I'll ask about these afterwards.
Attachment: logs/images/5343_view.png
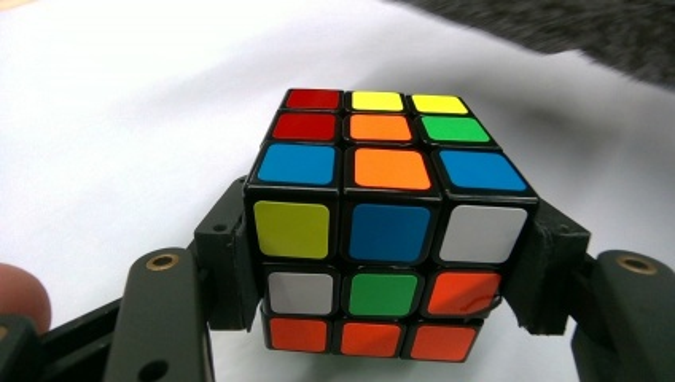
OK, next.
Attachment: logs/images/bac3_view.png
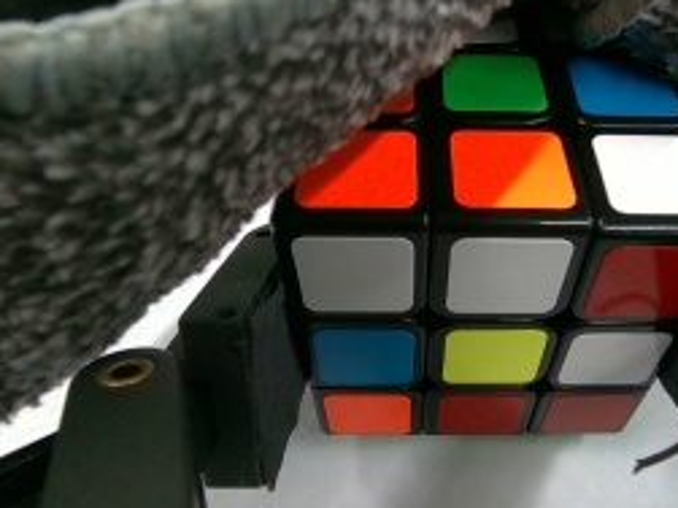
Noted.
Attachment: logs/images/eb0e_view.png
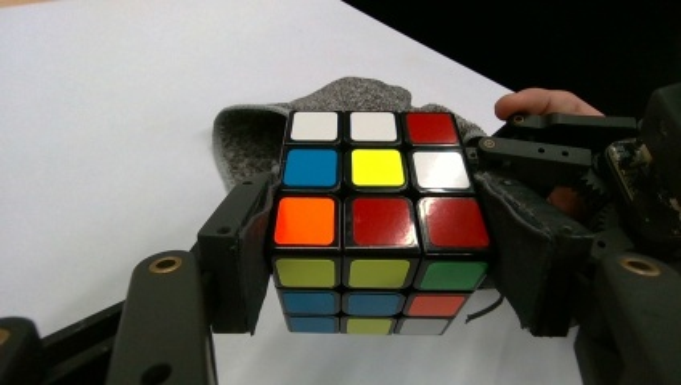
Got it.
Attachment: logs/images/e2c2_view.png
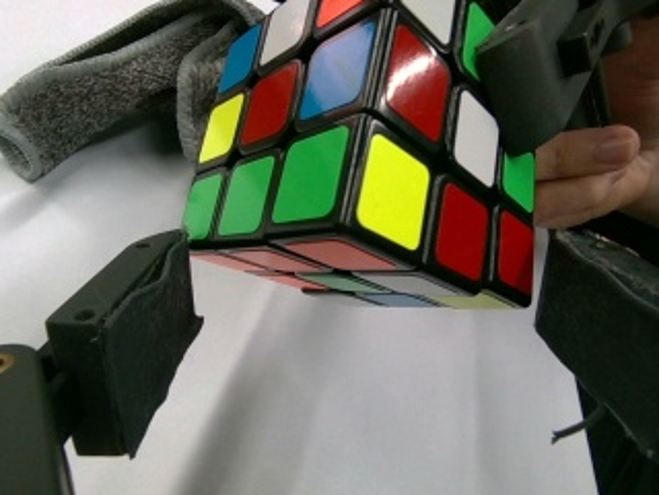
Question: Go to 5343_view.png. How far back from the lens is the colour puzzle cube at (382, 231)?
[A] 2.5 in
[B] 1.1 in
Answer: A

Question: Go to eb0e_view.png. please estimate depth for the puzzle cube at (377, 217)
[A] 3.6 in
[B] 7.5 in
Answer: A

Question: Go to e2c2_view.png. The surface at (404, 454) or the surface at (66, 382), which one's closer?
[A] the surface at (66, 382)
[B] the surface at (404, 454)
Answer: A

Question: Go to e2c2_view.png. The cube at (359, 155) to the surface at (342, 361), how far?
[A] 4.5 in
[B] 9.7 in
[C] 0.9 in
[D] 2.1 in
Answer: A

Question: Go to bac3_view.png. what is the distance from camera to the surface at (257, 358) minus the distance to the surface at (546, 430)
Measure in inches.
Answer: -1.0 in

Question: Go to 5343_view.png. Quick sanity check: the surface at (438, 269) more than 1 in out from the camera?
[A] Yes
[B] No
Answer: A

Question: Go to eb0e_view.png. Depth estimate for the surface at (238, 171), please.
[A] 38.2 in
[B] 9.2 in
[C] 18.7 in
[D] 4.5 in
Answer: B

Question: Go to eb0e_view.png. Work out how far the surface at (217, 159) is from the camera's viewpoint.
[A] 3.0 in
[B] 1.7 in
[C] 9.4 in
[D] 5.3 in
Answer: C

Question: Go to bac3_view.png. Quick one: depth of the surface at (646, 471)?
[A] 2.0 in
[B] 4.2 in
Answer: B

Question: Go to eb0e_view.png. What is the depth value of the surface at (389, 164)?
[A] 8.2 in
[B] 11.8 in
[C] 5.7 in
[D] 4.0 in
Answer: D

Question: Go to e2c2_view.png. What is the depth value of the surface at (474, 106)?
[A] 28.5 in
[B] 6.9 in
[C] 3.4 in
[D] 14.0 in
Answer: C

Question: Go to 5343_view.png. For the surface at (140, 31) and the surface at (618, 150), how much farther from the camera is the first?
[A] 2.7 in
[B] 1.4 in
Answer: A

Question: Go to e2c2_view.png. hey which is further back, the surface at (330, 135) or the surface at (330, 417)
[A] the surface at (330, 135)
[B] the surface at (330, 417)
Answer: B

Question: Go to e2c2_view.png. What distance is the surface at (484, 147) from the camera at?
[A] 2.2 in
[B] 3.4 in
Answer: B

